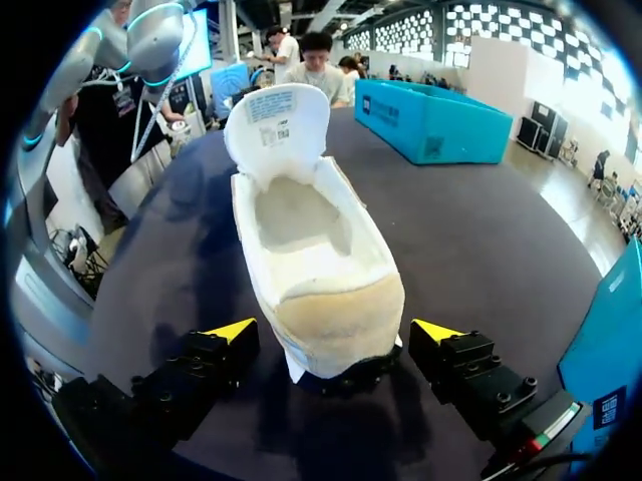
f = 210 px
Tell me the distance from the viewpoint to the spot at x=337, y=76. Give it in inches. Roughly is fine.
47
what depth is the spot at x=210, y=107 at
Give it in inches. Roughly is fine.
119
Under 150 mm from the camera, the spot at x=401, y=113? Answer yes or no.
no
